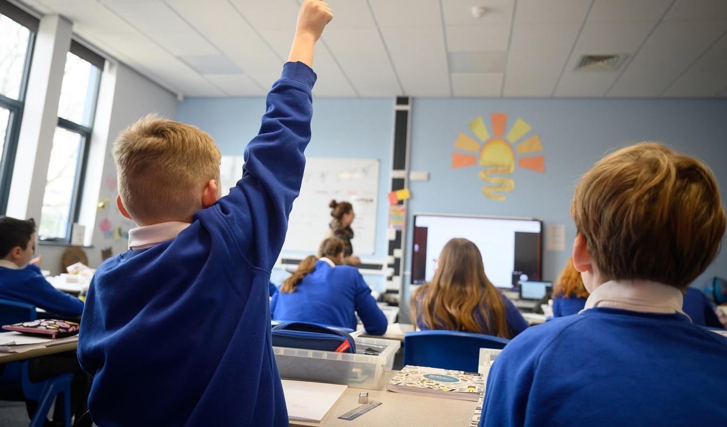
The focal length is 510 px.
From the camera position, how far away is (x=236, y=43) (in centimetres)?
436

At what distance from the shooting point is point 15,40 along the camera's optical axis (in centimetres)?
407

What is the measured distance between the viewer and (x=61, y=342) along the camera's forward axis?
5.14 feet

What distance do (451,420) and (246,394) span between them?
0.46m

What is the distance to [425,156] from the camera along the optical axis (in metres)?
5.31

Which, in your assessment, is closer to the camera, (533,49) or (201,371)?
(201,371)

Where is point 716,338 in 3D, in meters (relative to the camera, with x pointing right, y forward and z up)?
(0.46, 0.66, -0.16)

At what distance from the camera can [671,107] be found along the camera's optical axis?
4.99 meters

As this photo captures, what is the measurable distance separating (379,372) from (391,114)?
14.5 ft

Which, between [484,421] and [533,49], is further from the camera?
[533,49]

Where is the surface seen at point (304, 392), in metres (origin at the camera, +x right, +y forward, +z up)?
(-0.14, 1.18, -0.41)

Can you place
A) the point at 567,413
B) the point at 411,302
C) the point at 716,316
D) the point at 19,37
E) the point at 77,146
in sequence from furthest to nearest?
the point at 77,146, the point at 19,37, the point at 716,316, the point at 411,302, the point at 567,413

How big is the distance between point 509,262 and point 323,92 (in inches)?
102

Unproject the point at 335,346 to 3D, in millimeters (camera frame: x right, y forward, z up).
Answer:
(-72, 1313, -340)

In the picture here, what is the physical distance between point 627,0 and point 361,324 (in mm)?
2706

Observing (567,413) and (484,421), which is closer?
(567,413)

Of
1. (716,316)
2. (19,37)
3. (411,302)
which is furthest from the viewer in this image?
(19,37)

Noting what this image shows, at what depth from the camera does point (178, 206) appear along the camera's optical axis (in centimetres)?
88

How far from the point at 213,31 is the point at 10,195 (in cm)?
209

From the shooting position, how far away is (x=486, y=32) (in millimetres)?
3895

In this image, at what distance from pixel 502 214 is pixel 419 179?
902 millimetres

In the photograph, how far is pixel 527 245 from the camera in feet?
16.1

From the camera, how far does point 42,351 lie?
4.82 ft
